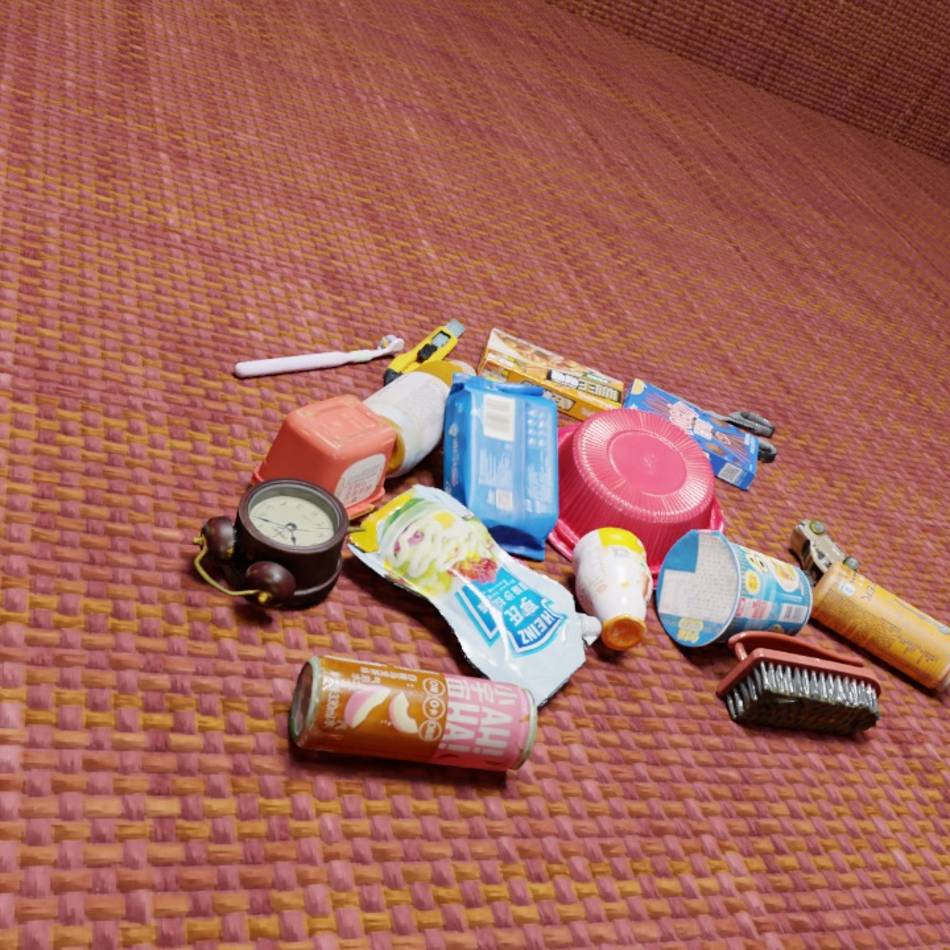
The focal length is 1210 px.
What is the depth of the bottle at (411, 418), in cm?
106.0
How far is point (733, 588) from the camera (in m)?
0.98
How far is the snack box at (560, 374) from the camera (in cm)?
126.8
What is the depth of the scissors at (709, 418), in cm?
139.3
